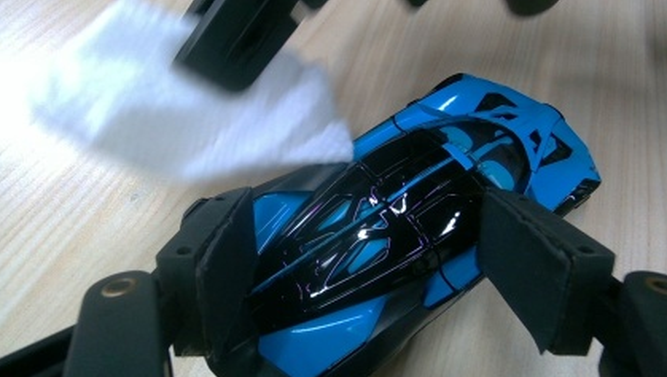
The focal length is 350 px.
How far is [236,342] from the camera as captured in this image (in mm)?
81

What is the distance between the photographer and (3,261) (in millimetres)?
130

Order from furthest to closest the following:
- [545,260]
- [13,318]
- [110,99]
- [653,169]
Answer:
1. [653,169]
2. [13,318]
3. [110,99]
4. [545,260]

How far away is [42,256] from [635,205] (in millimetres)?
231

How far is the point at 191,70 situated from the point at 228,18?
20 millimetres

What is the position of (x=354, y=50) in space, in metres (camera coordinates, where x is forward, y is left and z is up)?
(0.183, -0.011, 0.073)

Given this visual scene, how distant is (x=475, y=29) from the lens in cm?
18.9

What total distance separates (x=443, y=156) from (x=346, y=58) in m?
0.10

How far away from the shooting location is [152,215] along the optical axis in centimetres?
13.8

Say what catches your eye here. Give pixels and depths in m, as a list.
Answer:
- wipe (195, 128): 0.112 m

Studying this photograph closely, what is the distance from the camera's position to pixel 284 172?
10.5 cm

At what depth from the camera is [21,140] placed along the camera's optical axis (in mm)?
159

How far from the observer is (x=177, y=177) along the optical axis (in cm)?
11.5

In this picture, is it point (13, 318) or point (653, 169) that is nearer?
point (13, 318)

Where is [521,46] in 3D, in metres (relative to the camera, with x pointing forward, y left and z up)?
(0.180, -0.099, 0.075)

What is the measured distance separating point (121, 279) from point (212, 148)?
0.06m

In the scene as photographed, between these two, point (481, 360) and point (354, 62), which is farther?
point (354, 62)

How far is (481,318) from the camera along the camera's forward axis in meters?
0.12
